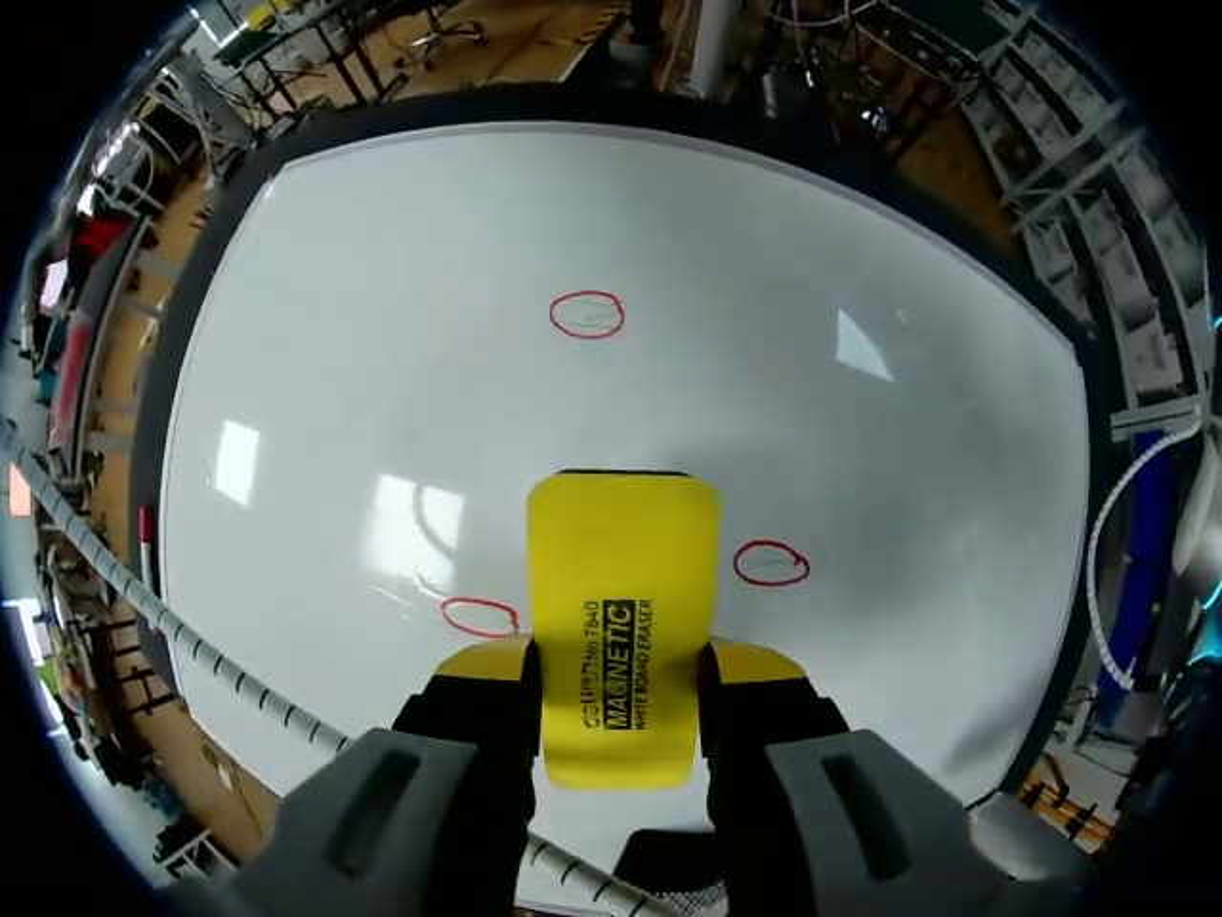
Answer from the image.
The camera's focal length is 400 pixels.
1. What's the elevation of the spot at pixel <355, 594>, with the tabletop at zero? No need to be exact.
0 millimetres
